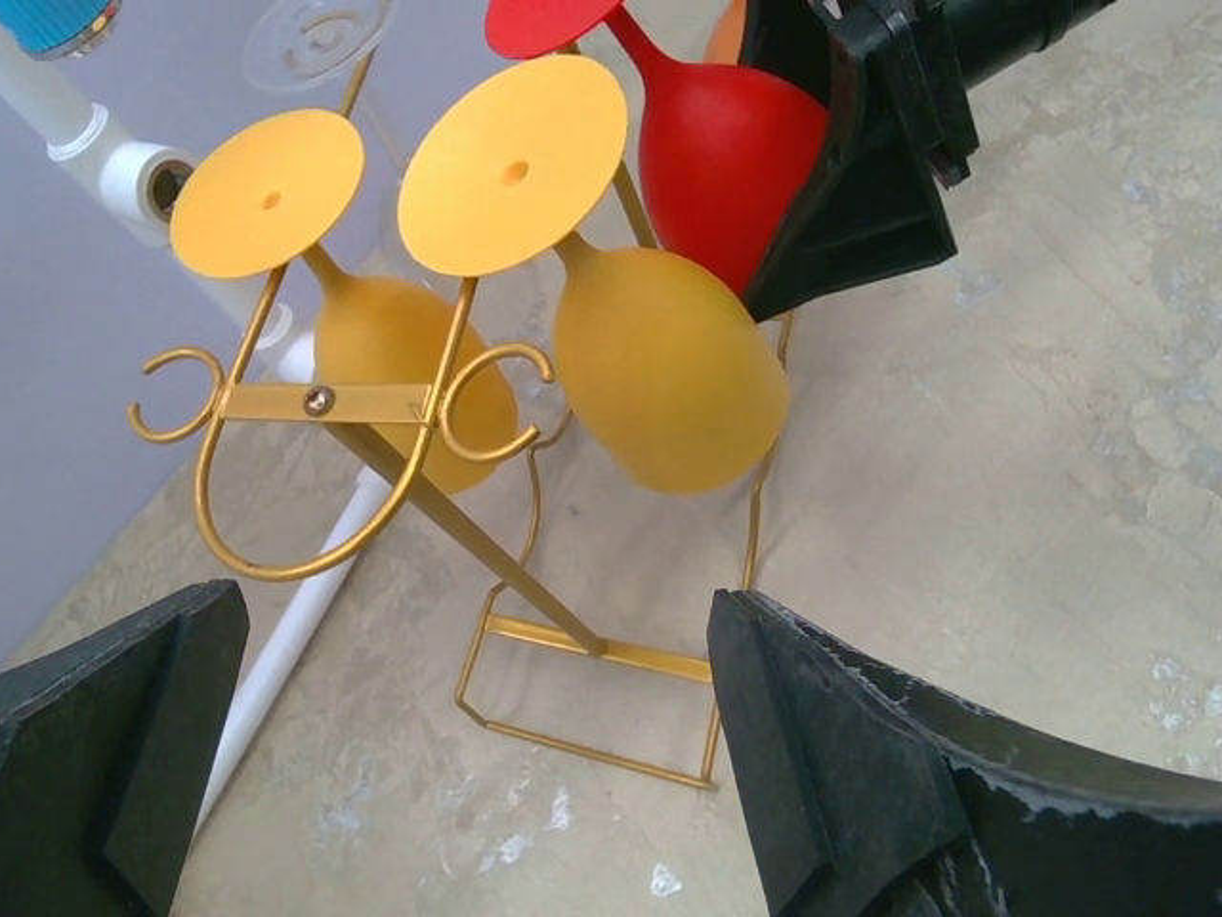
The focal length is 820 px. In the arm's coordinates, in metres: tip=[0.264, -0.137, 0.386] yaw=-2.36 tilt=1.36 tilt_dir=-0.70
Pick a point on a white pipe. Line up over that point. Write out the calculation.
White pipe: at (113, 163)
Where the gripper would land: (749, 813)
Gap right in the image ~ -0.198 m
Gap up in the image ~ 0.240 m
Image right, in the arm's axes = (cos(yaw), sin(yaw)) = (cos(-2.36), sin(-2.36)) = (-0.710, -0.704)
Image up, in the arm's axes = (-sin(yaw), cos(yaw)) = (0.704, -0.710)
Move = gap right * image right + gap up * image up = -0.198 * (-0.710, -0.704) + 0.240 * (0.704, -0.710) = (0.310, -0.031) m
Target = tip + move = (0.264, -0.137) + (0.310, -0.031) = (0.574, -0.168) m
Length of the move = sqrt(0.310**2 + (-0.031)**2) = 0.312 m
Lined up before moving (within 0.02 m)? 0.312 >= 0.02, so no
